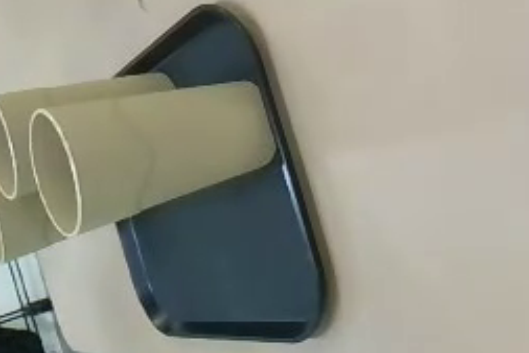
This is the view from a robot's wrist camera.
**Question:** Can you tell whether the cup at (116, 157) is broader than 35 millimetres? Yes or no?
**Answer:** Yes.

